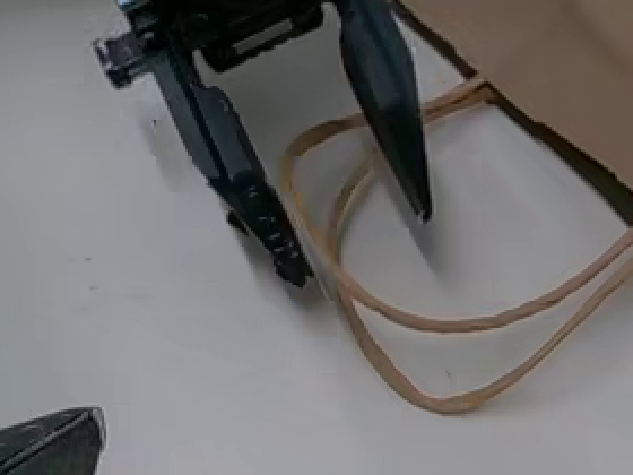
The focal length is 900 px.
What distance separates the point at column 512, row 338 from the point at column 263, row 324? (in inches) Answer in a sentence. The estimated distance from the point at column 263, row 324 to the point at column 512, row 338 is 2.4 in.
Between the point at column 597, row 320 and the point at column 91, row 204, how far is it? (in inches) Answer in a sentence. The real-world distance between the point at column 91, row 204 and the point at column 597, row 320 is approximately 5.4 in.
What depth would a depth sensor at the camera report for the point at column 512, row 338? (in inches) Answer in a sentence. The point at column 512, row 338 is at a depth of 8.6 in.
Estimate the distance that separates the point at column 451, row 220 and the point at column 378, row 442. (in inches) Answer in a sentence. Between the point at column 451, row 220 and the point at column 378, row 442, the distance is 2.7 in.
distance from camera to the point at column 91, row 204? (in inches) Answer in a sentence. The camera sees the point at column 91, row 204 at a depth of 9.8 in.
